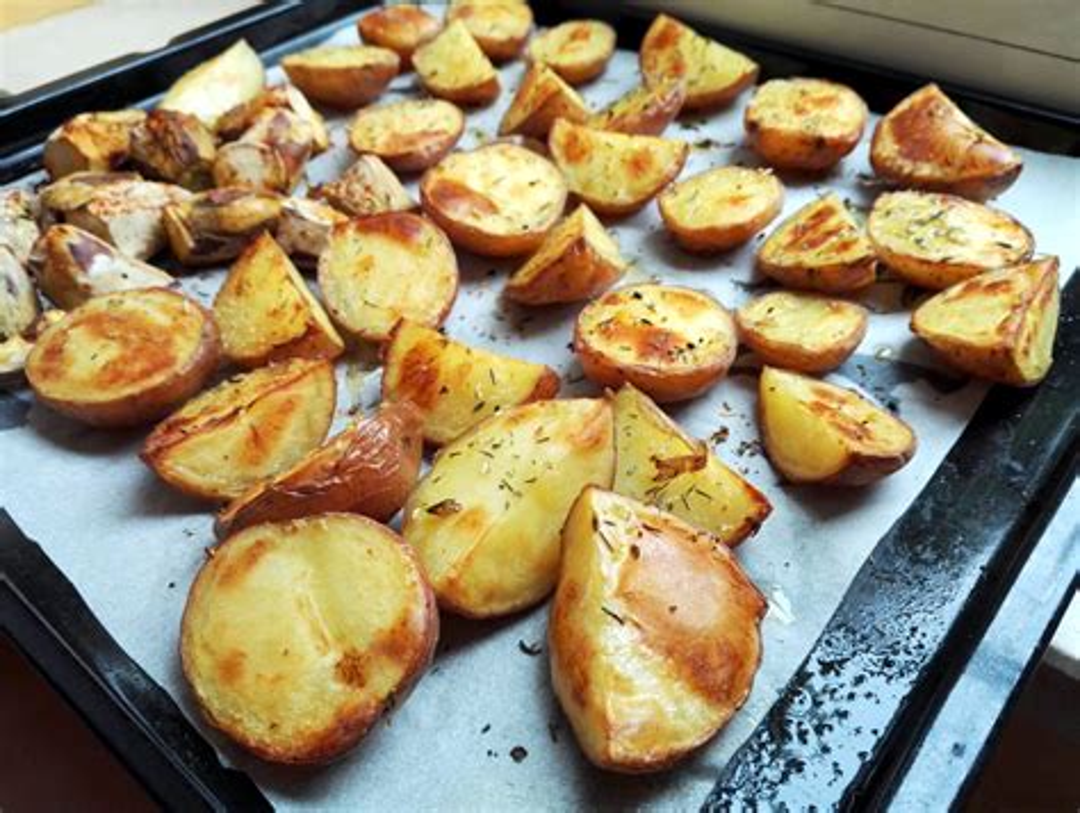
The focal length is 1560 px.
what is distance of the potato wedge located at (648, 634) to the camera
approx. 11.9 inches
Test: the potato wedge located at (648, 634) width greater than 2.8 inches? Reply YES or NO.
NO
